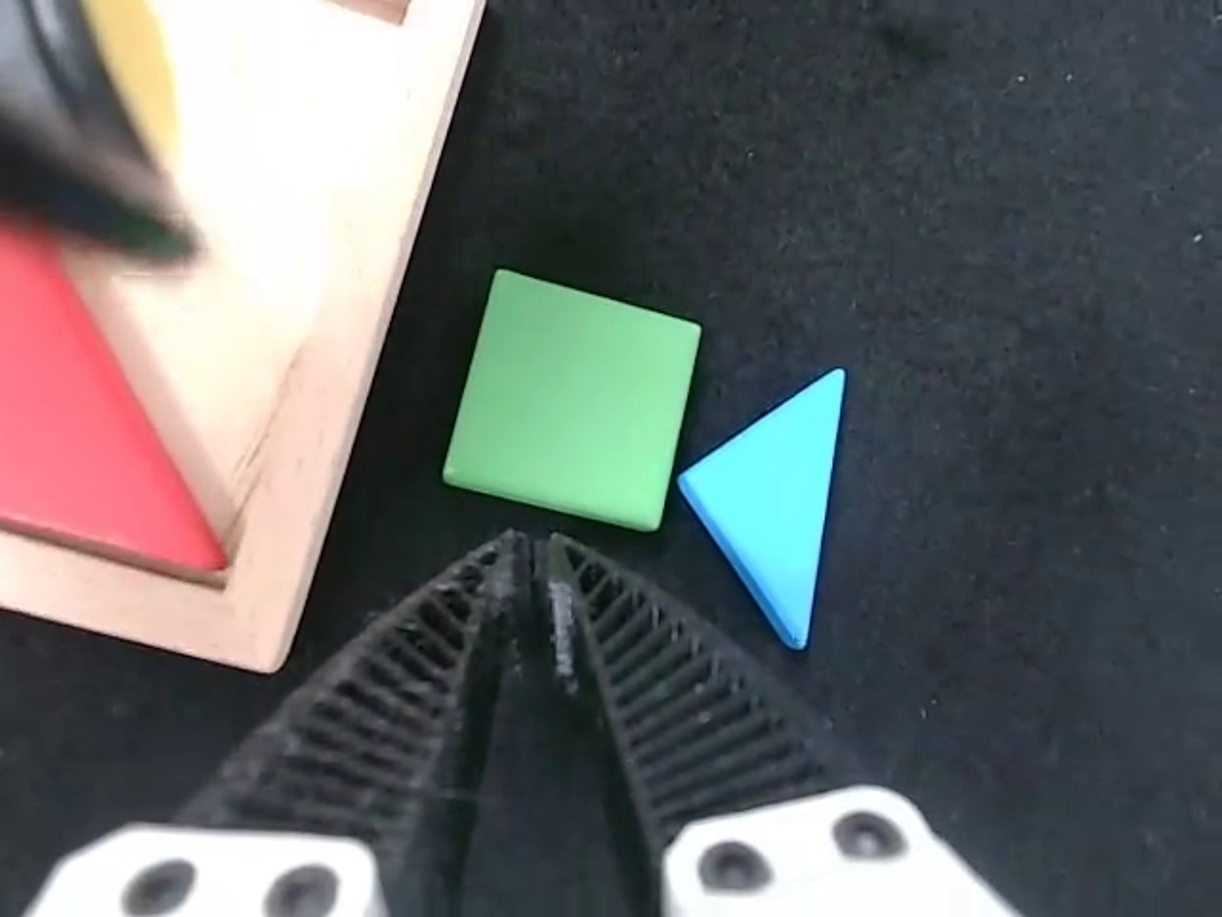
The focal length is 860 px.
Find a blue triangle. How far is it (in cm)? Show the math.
Location: (774, 497)
Endpoints: (680, 489), (828, 510)
Size in pixels = sqrt((828 - 680)**2 + (510 - 489)**2) = 149 px
True size ~ 2.6 cm
Distance from the camera = focal length * true size / size in pixels = 860 * 2.6 / 149 = 15.0 cm
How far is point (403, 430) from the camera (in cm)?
14.9
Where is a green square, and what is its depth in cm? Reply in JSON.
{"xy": [575, 400], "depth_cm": 14.5}
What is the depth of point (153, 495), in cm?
13.2
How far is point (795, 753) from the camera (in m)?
0.09
